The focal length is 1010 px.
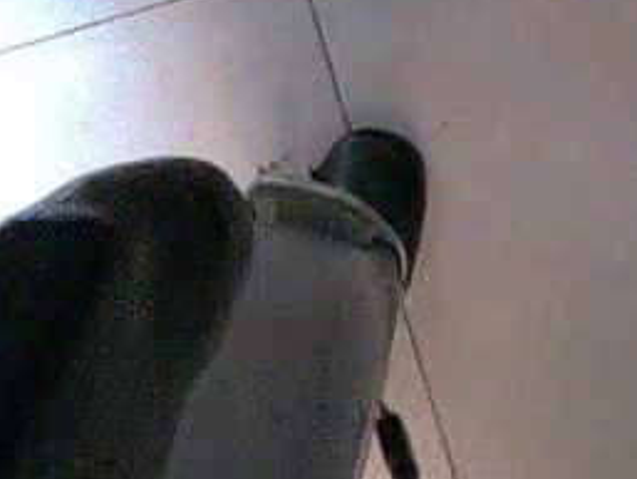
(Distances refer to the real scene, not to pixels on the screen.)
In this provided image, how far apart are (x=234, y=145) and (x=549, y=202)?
195 mm

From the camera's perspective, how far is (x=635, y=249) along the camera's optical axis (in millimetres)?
598

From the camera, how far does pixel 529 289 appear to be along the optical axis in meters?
0.613

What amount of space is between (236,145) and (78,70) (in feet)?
0.346

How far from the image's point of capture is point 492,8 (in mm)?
584

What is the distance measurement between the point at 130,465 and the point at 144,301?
0.013 meters

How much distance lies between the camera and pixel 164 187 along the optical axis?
9.2 centimetres

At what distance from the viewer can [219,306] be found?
10.3 centimetres

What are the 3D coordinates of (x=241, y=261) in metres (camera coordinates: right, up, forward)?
(-0.008, -0.002, 0.108)

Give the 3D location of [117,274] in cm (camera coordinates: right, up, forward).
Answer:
(-1.5, -0.2, 7.8)

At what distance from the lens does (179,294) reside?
3.55 inches

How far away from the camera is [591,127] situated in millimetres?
588

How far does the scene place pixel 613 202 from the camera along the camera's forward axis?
595 mm

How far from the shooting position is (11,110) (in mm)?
640

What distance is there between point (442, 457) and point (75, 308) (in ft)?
1.948

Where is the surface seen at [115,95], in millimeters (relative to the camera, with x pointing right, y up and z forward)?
(-121, 88, 628)
